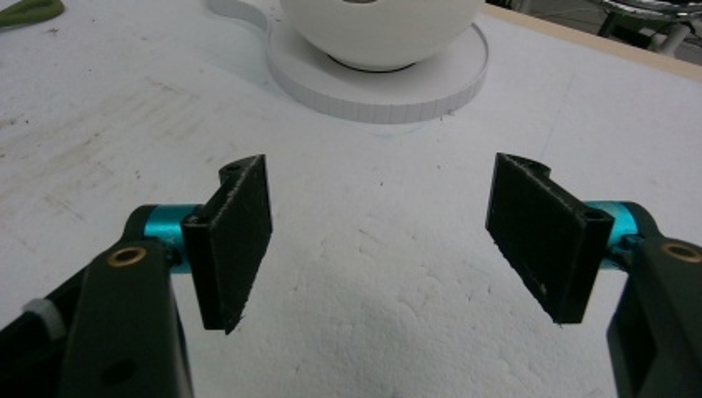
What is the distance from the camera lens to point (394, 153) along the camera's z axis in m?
0.211

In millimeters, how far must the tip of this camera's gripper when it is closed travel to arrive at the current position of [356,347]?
59

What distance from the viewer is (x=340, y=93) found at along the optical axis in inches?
8.90

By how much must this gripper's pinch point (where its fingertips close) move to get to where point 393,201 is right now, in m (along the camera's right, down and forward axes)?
(0.014, -0.007, 0.077)

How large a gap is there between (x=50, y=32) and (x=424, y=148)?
30.9 cm

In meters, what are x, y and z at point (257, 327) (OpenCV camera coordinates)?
(-0.038, 0.052, 0.146)

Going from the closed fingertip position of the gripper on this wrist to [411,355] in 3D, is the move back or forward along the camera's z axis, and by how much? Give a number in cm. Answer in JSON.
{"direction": "forward", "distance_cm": 2.8}

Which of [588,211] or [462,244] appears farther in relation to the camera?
[462,244]

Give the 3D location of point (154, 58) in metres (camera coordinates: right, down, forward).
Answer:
(-0.145, -0.105, 0.266)

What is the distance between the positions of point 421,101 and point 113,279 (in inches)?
7.72

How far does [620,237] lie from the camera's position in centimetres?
8.1

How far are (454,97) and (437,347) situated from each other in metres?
0.158

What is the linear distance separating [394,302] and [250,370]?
0.208 feet

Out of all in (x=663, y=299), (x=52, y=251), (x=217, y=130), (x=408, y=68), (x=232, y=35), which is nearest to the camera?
(x=663, y=299)

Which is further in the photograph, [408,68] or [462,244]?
[408,68]

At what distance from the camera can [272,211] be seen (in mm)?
183

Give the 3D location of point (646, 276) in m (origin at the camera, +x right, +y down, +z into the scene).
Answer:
(0.056, 0.014, 0.067)

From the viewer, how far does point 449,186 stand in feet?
0.645

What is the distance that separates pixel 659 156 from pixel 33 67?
1.384 ft

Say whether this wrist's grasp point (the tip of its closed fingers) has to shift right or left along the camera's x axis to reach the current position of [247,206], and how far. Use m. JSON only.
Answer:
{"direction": "left", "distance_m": 0.036}

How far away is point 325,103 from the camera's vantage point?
0.751 ft

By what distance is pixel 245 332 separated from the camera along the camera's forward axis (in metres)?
0.145

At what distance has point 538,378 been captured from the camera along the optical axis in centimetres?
13.6

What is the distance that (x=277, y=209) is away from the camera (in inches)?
7.24

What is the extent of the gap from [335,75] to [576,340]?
0.641ft

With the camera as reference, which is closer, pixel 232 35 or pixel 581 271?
pixel 581 271

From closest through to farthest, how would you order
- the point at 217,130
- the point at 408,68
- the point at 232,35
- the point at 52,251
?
1. the point at 52,251
2. the point at 217,130
3. the point at 408,68
4. the point at 232,35
